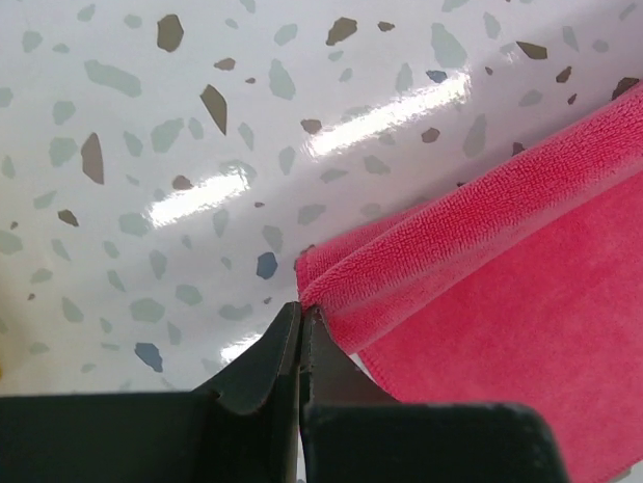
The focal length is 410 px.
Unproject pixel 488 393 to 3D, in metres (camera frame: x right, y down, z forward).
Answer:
(0.101, 0.092, 0.242)

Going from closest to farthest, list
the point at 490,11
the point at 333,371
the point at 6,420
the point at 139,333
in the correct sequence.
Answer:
the point at 6,420, the point at 333,371, the point at 490,11, the point at 139,333

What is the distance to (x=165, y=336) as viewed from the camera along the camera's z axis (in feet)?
0.78

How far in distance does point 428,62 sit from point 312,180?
0.293 ft

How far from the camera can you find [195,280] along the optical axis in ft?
0.77

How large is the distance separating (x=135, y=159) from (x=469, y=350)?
0.22 m

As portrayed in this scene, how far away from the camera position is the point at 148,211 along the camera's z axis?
0.747 ft

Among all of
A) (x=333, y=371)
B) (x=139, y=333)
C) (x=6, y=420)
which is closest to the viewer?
(x=6, y=420)

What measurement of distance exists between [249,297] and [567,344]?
191mm

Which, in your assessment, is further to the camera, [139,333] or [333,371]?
[139,333]

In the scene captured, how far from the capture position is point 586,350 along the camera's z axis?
0.24 metres

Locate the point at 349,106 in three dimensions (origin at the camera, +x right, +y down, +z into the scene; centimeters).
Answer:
(1.5, -7.4, 22.1)

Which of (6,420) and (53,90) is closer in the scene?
(6,420)

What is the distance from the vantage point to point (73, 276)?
232mm

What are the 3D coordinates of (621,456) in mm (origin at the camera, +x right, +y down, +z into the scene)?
(189, 135, 249)

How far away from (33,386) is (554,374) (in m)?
0.31

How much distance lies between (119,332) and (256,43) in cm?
18.1

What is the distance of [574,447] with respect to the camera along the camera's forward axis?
0.25 metres

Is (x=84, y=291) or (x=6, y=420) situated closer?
(x=6, y=420)

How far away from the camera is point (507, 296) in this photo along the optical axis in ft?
0.77

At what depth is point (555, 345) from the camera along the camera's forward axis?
23.8cm

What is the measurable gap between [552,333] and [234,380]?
22.2 cm

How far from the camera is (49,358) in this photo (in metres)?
0.24
